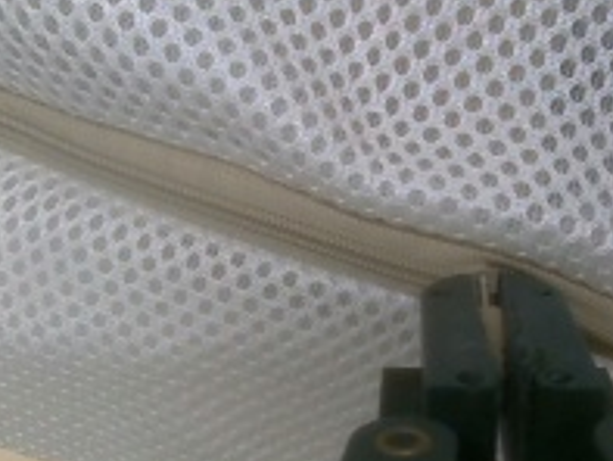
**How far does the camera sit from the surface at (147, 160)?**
The surface at (147, 160) has a depth from the camera of 123 mm.

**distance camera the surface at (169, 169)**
From the viewpoint of this photo, the surface at (169, 169) is 121 mm away.

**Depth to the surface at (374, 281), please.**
Relative to the camera, the surface at (374, 281) sits at a depth of 103 mm.

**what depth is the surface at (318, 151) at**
In this image, the depth of the surface at (318, 151) is roughly 100 mm.

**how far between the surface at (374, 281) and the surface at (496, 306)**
The straight-line distance between the surface at (374, 281) and the surface at (496, 306) is 20 mm.

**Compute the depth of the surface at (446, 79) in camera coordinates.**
The distance between the camera and the surface at (446, 79) comes out to 98 mm.

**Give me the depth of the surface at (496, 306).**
From where the picture was taken, the surface at (496, 306) is about 92 mm away.

